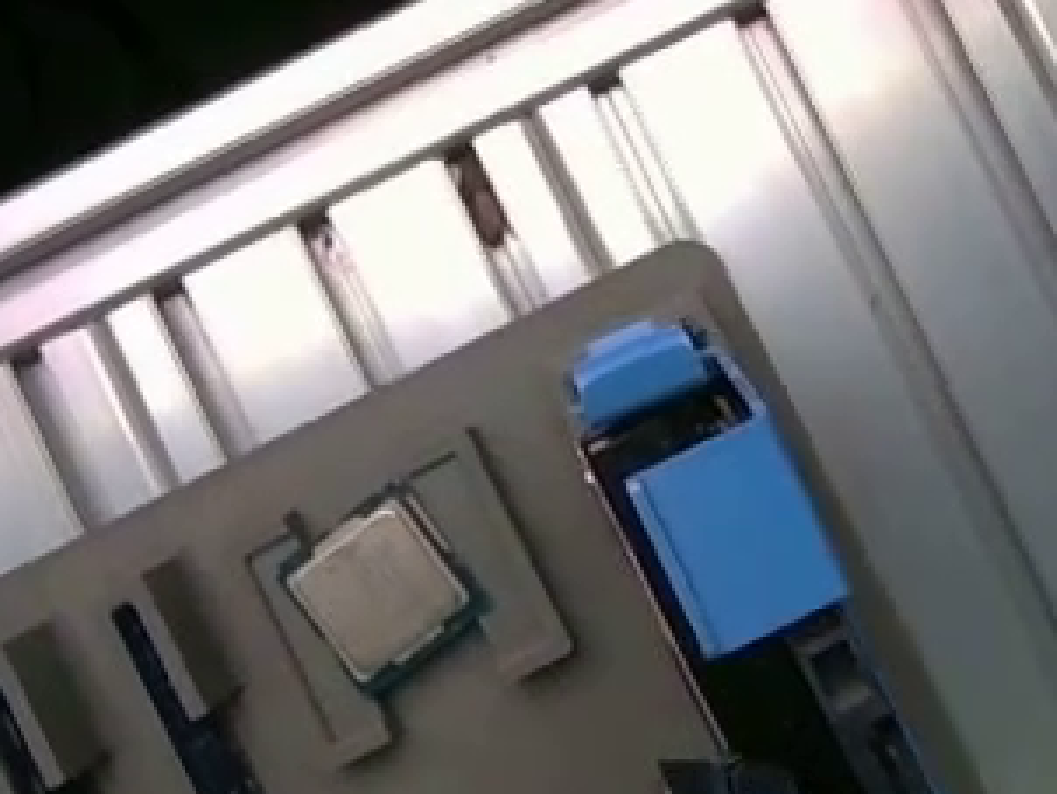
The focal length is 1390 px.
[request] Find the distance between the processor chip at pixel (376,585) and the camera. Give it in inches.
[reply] about 12.5 in
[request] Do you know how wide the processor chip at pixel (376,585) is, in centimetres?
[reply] about 3.3 cm
